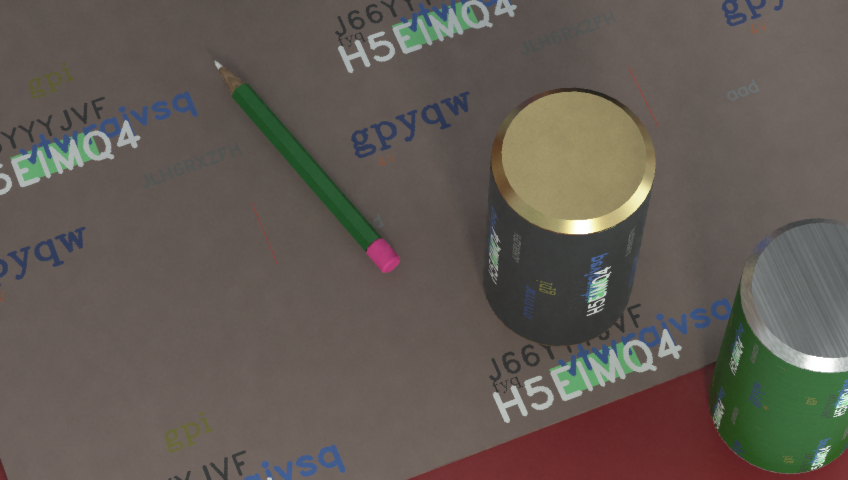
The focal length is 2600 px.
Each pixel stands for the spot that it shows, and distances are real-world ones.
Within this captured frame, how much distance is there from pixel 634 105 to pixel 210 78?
19.4 cm

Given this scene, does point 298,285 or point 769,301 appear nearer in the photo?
point 769,301

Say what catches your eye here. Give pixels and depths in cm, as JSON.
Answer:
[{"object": "can", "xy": [566, 215], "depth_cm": 102.7}]

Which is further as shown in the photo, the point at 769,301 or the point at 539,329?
the point at 539,329

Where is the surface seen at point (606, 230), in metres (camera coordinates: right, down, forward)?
(0.072, -0.004, 1.030)

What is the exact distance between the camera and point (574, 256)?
3.434ft

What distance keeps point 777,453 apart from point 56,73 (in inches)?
14.64

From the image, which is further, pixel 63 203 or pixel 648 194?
pixel 63 203

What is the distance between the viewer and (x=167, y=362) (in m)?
1.130

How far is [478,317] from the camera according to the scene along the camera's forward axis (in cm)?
114.1

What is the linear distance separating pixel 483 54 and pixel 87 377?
0.777 ft

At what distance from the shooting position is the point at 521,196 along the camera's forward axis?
1030 mm

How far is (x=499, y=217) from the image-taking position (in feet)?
3.457

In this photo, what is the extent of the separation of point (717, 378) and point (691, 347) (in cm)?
4.7

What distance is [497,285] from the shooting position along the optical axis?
110.9 centimetres

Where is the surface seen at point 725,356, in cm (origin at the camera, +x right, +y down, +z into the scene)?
(12.4, 4.8, 106.5)

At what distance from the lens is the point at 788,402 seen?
1037 mm

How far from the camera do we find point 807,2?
121.1 cm
